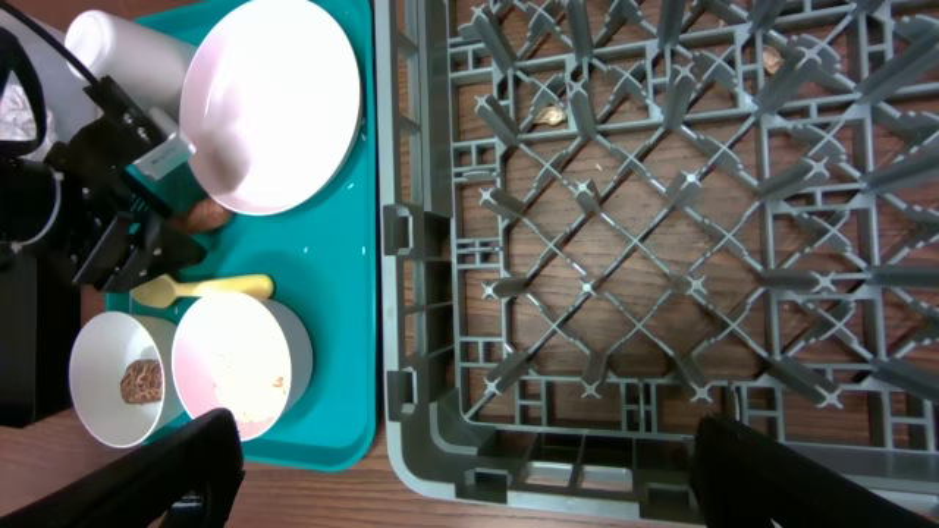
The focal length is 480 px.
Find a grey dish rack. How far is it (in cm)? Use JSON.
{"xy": [525, 461], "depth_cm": 28.3}
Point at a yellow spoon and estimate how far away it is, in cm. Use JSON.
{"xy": [154, 294], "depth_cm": 44.3}
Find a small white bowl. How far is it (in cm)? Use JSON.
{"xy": [239, 330], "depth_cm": 40.3}
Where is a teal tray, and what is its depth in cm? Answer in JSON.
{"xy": [308, 247], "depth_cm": 40.6}
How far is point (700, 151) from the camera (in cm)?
30.8
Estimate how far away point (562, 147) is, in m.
0.335
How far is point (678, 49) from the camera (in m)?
0.303
